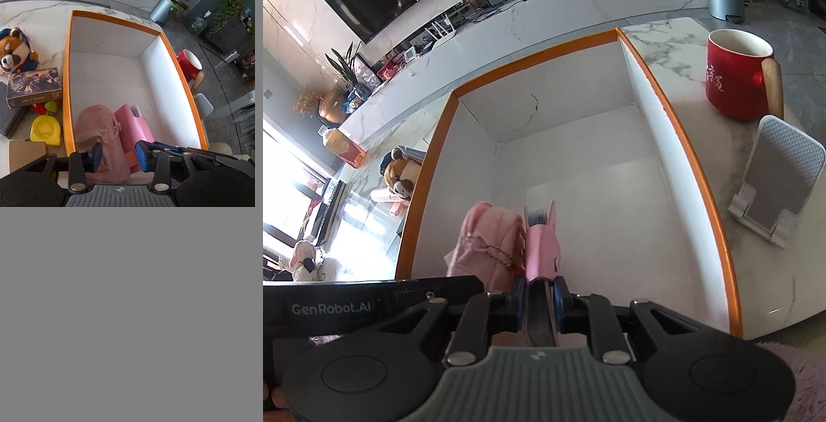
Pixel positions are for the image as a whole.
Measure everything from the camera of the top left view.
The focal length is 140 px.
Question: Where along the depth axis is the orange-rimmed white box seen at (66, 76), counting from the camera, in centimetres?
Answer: 15.3 cm

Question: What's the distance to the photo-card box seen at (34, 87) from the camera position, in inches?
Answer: 6.7 in

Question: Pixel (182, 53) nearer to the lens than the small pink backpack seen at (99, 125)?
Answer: no

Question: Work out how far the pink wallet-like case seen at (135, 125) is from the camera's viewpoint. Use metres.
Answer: 0.208 m

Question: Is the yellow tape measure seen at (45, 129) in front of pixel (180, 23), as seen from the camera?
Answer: yes

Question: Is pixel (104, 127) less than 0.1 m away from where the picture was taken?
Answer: no

